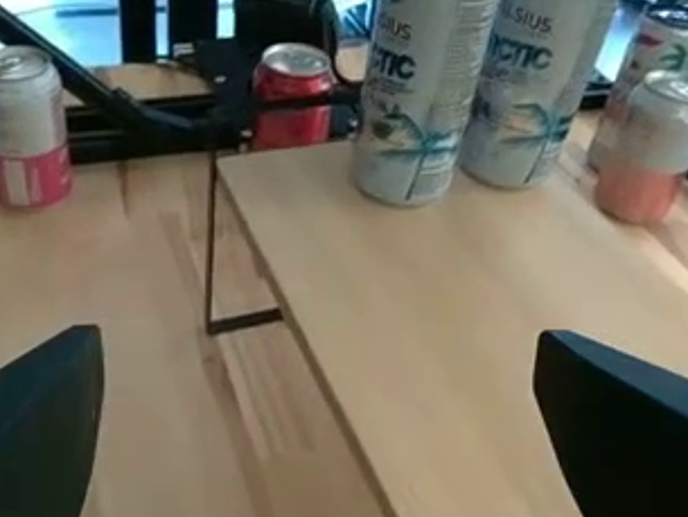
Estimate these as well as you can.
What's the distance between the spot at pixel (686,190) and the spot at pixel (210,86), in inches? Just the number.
18.7
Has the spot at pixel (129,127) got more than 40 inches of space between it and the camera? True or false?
false
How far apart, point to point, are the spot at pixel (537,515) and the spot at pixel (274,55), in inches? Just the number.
16.7
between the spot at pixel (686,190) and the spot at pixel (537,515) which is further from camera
spot at pixel (686,190)
